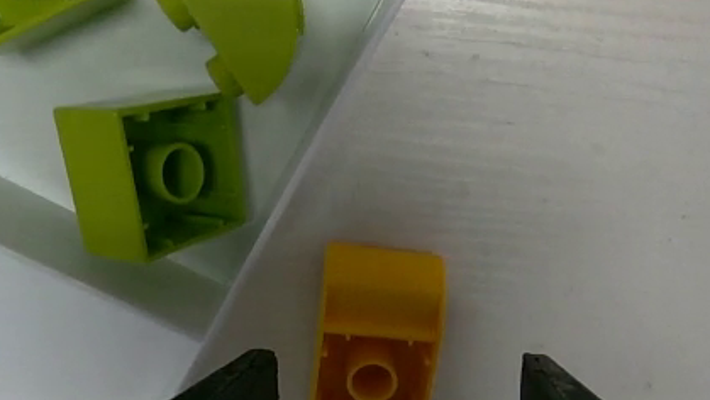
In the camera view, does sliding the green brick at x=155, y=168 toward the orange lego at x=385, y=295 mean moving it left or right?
right
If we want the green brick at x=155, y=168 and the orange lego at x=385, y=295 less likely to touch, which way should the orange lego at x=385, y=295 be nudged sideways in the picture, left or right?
right
